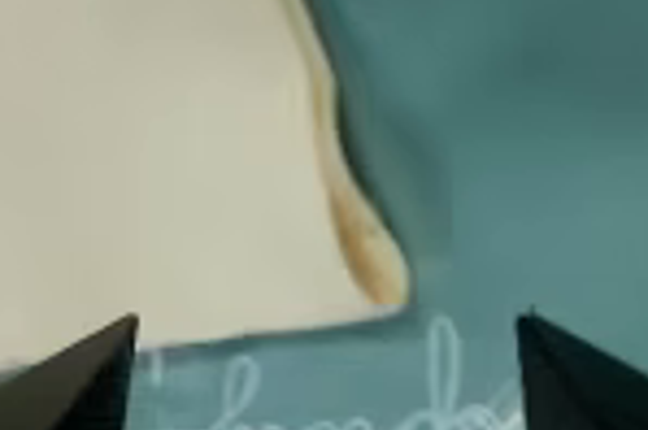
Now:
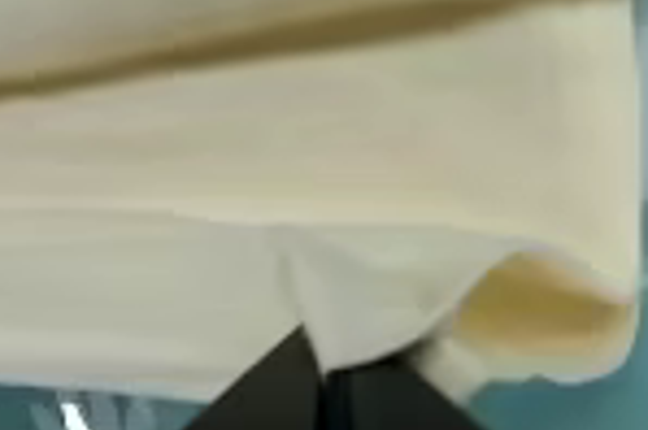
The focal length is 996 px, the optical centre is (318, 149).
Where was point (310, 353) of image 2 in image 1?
on the gripper
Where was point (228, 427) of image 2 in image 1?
on the gripper
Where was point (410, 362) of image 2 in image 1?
on the gripper
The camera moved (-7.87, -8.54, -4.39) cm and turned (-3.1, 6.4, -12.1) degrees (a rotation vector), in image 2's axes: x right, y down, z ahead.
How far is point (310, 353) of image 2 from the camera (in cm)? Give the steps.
Match in image 1: it moves with the camera, so can't triangulate
Depth by eye ≈ 17.2 cm
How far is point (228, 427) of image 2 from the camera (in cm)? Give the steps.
Match in image 1: it moves with the camera, so can't triangulate
Depth by eye ≈ 14.1 cm
